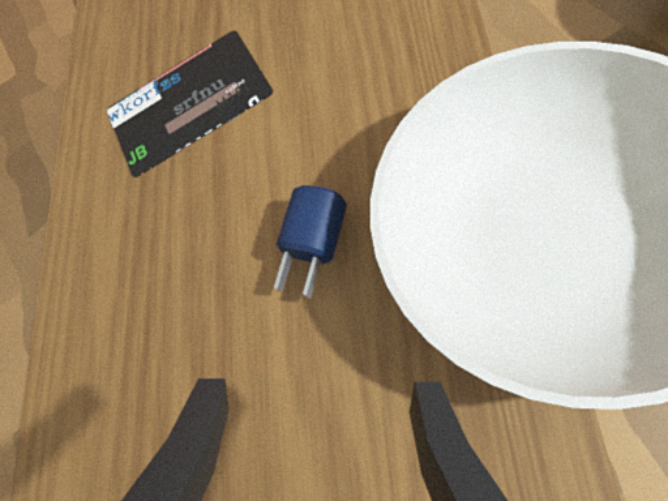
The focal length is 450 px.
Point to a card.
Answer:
(188, 102)

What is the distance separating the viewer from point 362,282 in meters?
0.187

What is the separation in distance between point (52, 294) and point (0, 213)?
0.226 ft

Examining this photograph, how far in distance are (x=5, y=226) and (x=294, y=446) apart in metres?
0.201

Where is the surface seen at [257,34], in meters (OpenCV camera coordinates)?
(-0.042, -0.119, 0.247)

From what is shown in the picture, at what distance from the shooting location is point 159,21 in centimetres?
26.8

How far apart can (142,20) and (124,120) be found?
0.073 metres

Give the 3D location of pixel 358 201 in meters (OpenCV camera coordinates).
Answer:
(0.011, -0.022, 0.200)

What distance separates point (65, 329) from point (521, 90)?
0.227 metres

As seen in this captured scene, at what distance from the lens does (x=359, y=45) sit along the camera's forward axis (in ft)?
0.748

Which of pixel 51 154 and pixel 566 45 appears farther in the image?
pixel 51 154

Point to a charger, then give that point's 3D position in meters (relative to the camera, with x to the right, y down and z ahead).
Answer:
(309, 231), at (-0.010, -0.008, 0.178)

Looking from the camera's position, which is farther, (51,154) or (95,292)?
(51,154)

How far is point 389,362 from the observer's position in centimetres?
17.4

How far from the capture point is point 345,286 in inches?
7.42

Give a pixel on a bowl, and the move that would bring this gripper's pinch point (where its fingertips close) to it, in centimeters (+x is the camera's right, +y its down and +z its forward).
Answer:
(536, 222), offset (8.2, -4.3, 7.5)

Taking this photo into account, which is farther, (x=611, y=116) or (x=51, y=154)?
(x=51, y=154)

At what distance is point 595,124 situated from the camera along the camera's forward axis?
0.566ft

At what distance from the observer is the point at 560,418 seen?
0.155 meters

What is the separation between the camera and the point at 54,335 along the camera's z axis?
214 millimetres
